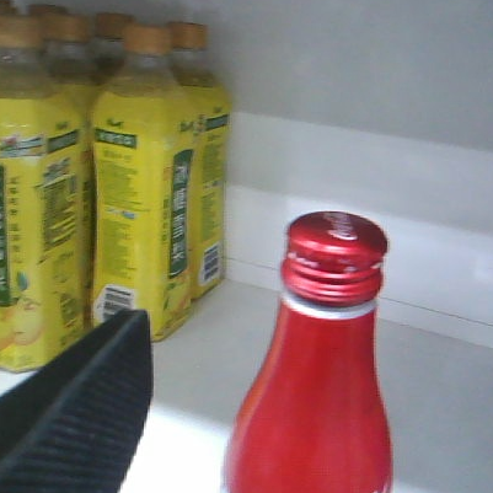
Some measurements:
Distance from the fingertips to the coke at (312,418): 6.0 cm.
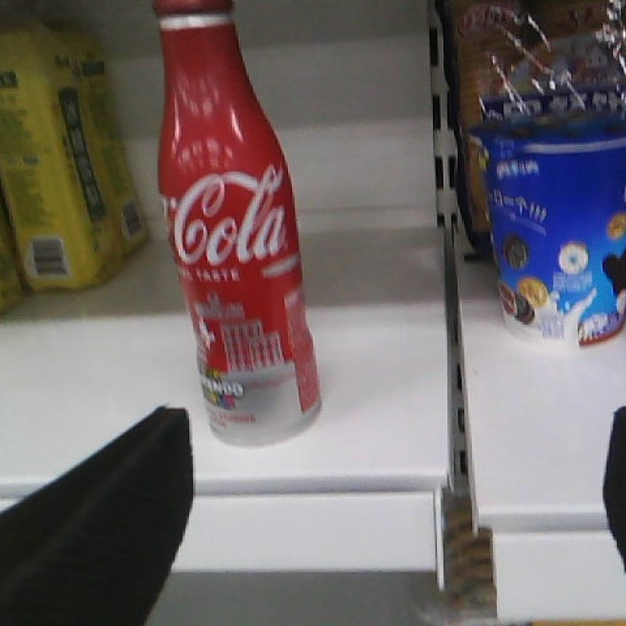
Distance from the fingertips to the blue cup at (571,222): 21.5 cm.
